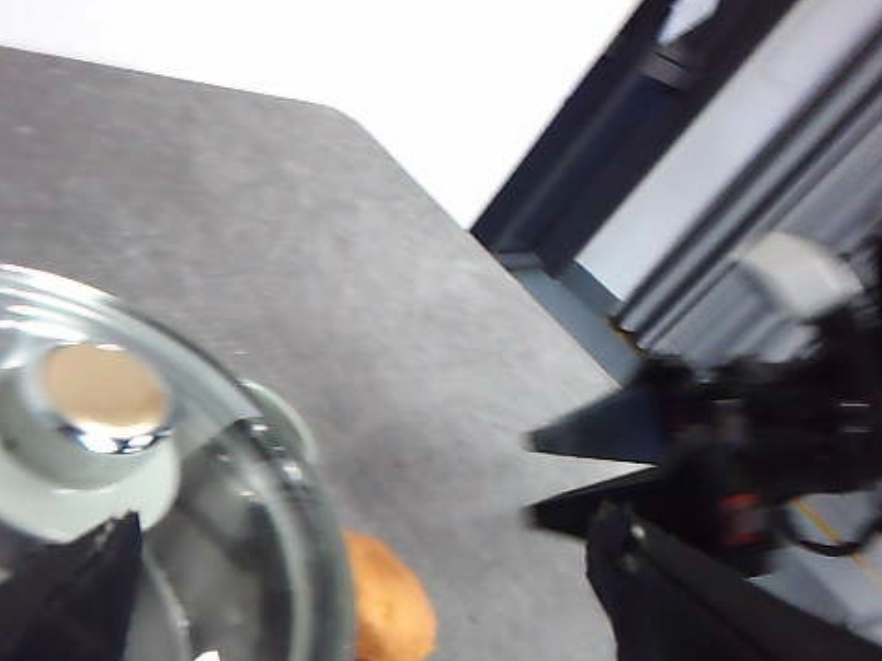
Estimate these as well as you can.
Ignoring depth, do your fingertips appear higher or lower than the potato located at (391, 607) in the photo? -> Higher.
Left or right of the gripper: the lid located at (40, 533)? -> Left.
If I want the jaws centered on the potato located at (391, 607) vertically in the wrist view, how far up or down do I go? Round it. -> 0.23 m down.
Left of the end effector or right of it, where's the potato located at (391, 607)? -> Right.
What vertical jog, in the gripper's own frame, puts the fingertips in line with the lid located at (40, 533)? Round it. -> 0.06 m down.
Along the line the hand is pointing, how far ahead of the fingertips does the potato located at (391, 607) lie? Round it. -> Around 0.29 m.
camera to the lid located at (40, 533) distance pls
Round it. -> Around 0.24 m.
